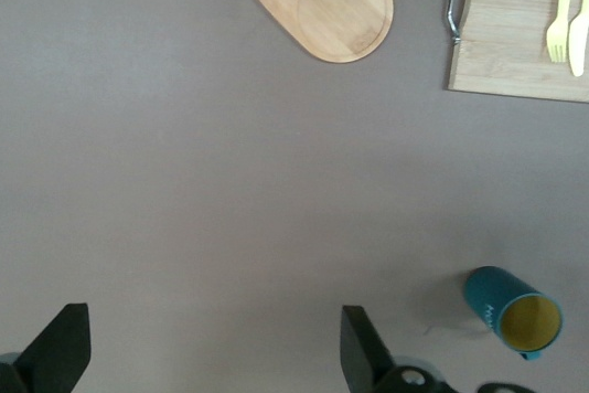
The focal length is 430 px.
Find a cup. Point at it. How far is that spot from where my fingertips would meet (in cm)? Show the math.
Where the fingertips would meet: at (214, 329), depth ~ 16.4 cm
Cup: at (521, 315), depth ~ 58.3 cm
Forward = object depth - fingertip depth = 58.3 - 16.4 = 41.9 cm
Right of the fingertips ~ 39.5 cm
Down from the fingertips ~ 14.0 cm
Distance = sqrt(forward**2 + right**2 + down**2) = sqrt(41.9**2 + 39.5**2 + 14.0**2) = 59.3 cm
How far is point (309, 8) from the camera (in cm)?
57.3
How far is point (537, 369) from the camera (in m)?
0.650
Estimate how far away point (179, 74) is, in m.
0.601
